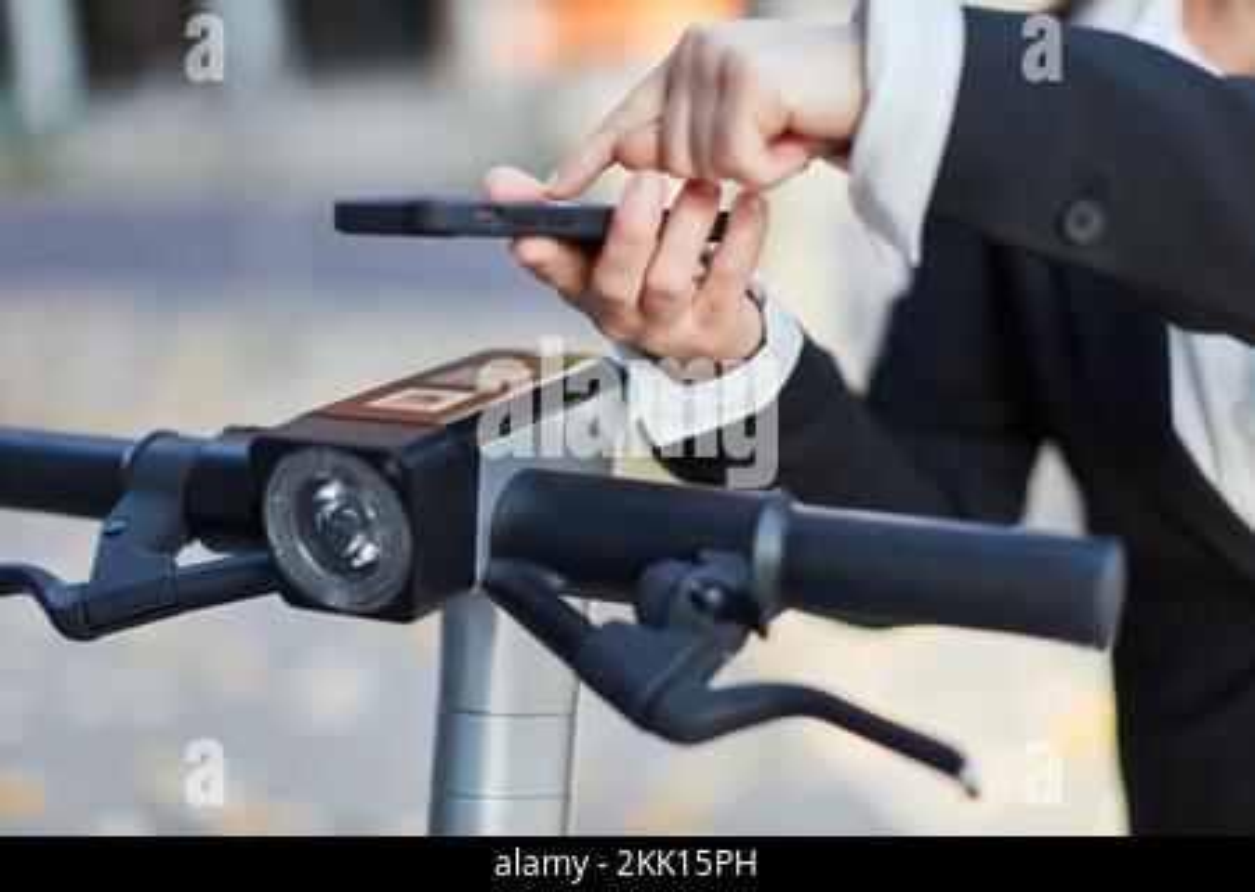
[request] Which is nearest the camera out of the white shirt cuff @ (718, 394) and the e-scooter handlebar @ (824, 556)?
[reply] The e-scooter handlebar
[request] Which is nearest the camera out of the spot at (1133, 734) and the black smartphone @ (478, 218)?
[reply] The black smartphone @ (478, 218)
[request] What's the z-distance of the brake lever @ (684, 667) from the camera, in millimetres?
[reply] 871 mm
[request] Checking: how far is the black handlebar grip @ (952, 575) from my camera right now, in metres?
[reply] 0.88 m
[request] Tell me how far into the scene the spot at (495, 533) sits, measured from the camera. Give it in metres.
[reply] 0.96 m
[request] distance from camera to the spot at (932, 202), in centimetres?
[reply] 94 cm
